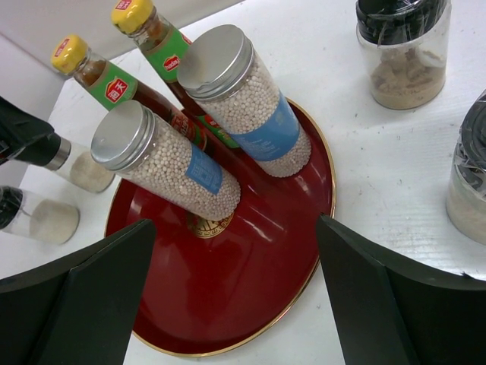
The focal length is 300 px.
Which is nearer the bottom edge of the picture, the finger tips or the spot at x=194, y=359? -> the spot at x=194, y=359
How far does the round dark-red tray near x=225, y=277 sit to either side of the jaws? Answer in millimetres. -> 14 millimetres left
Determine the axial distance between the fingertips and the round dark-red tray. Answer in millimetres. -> 43 millimetres
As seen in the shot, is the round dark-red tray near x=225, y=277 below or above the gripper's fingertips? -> below
